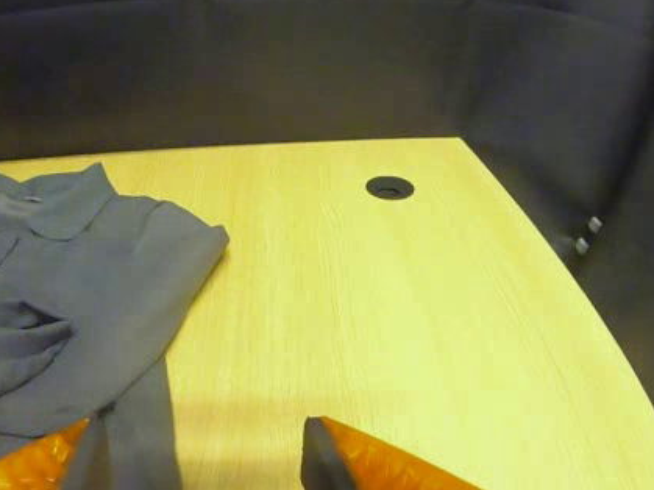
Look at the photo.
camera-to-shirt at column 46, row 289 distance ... 0.39 m.
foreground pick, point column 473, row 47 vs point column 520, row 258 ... Point column 520, row 258.
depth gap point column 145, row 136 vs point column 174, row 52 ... 0.09 m.
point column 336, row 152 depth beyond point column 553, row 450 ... 0.36 m.
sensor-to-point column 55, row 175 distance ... 0.54 m.
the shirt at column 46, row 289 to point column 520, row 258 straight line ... 0.45 m.
